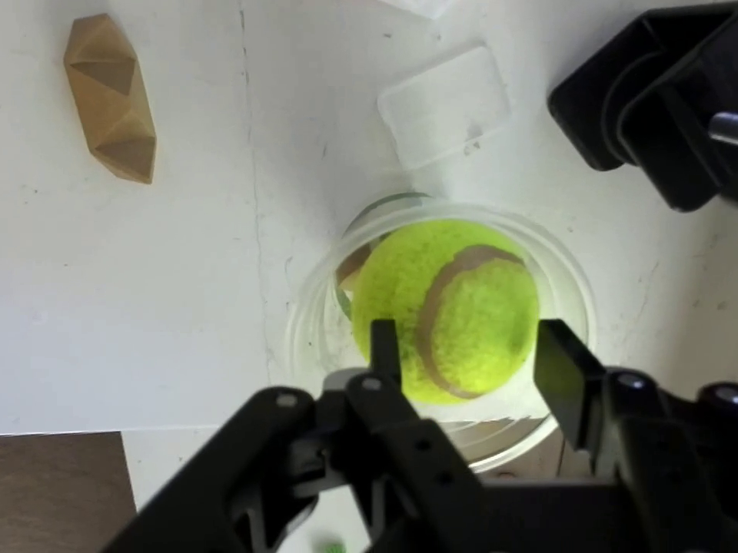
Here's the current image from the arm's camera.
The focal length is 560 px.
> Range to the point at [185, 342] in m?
0.285
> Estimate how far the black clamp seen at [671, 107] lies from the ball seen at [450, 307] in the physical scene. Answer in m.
0.097
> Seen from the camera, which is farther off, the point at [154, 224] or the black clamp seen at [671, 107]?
point at [154, 224]
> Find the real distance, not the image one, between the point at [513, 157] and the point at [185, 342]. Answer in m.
0.183
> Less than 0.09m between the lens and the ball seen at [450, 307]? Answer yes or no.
no
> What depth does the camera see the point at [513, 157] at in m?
0.258
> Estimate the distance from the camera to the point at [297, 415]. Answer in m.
0.112
